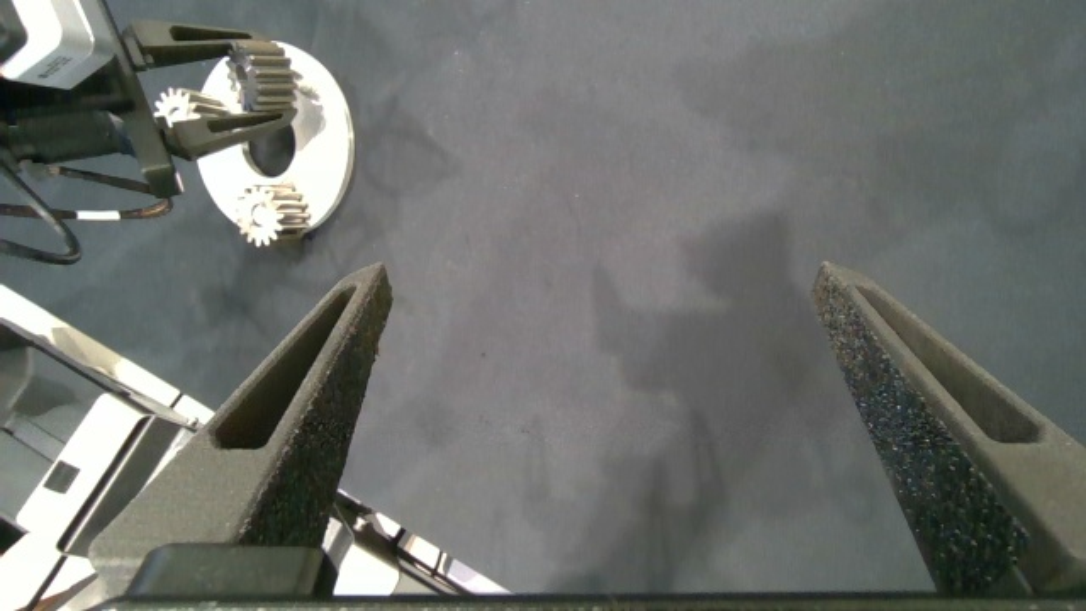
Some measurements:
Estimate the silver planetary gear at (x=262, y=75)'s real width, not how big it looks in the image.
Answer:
roughly 1.7 inches
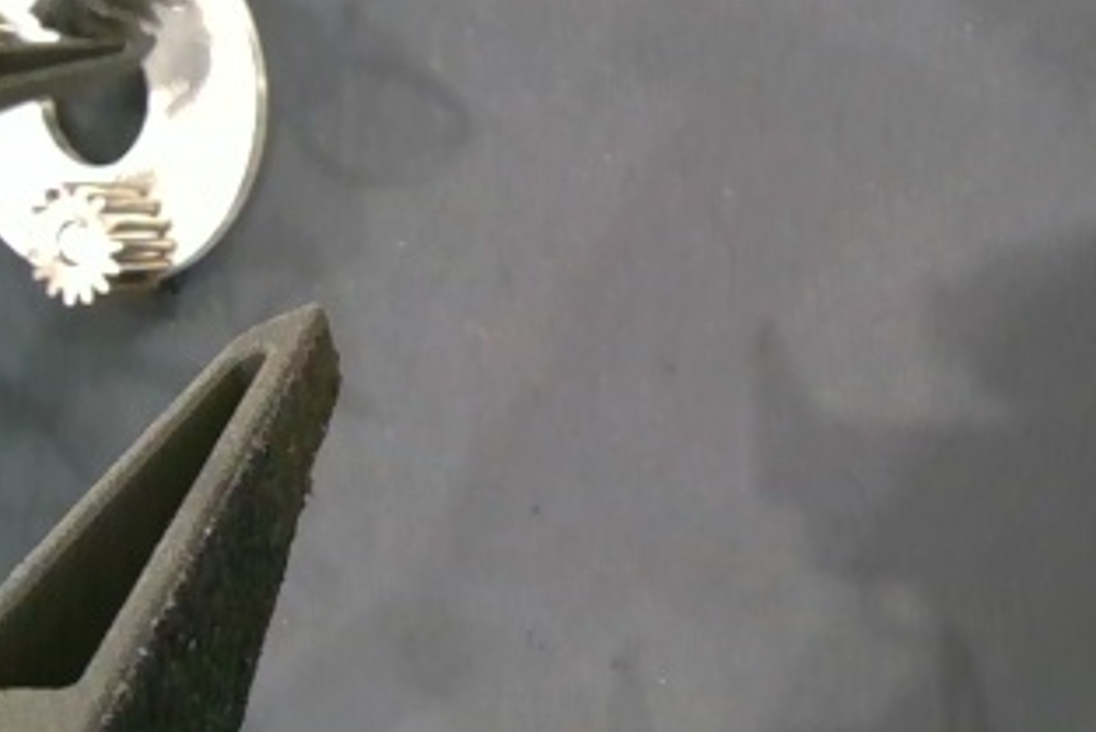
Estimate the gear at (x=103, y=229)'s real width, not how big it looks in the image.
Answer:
roughly 1.8 inches
